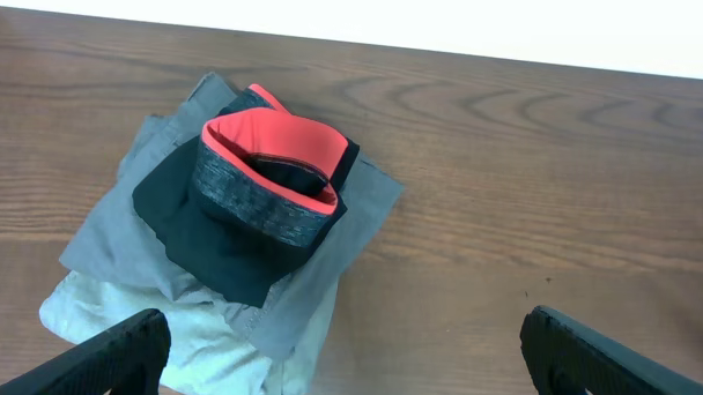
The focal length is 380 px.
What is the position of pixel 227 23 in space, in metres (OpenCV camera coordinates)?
(-0.191, -0.268, 0.570)

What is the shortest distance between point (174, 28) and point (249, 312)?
471 millimetres

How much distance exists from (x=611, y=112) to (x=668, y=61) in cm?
14.5

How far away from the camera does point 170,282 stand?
1.151 feet

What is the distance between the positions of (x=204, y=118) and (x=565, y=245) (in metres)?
0.495

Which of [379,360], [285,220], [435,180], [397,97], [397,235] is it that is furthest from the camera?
[397,97]

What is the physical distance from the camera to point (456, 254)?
1.605 ft

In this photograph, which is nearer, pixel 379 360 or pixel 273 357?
pixel 273 357

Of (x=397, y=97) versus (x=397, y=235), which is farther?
(x=397, y=97)

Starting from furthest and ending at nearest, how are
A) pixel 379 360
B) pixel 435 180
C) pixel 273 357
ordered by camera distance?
1. pixel 435 180
2. pixel 379 360
3. pixel 273 357

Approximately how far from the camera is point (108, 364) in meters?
0.071

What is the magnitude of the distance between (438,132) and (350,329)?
1.009 feet

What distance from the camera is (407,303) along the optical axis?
0.457m

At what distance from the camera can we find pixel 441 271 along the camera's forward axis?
0.478 meters

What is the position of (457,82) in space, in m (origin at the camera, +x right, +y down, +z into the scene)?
(0.169, -0.184, 0.599)

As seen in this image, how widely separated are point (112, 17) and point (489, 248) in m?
0.650

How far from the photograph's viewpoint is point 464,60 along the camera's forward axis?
0.619m

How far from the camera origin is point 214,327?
378mm

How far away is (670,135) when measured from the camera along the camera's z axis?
0.612m

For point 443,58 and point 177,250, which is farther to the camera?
point 443,58

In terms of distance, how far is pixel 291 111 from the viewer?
1.776 feet

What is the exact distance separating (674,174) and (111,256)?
777 mm

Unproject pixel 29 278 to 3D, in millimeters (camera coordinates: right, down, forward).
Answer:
(-363, 92, 415)
